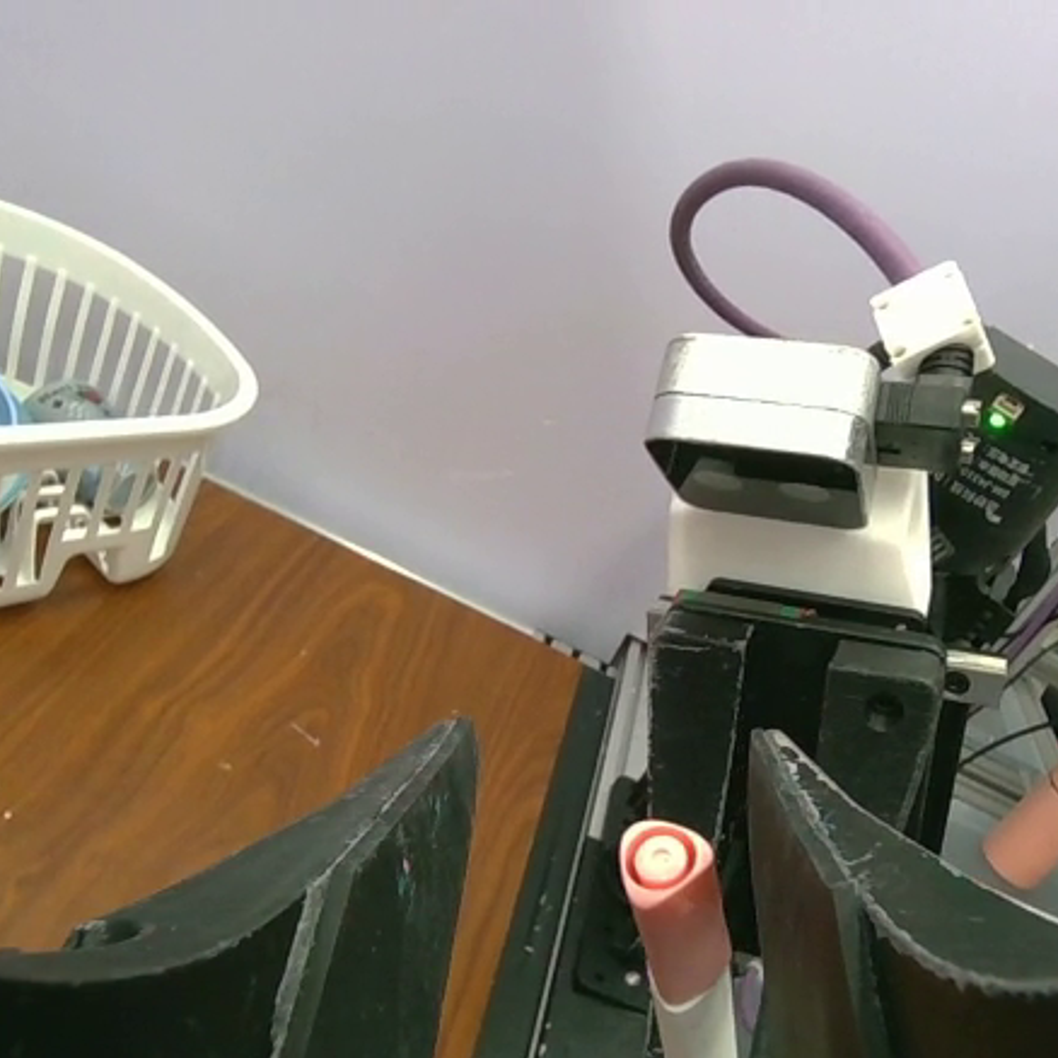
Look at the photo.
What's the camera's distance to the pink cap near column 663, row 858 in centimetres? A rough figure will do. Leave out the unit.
12
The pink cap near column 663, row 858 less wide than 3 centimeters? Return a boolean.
True
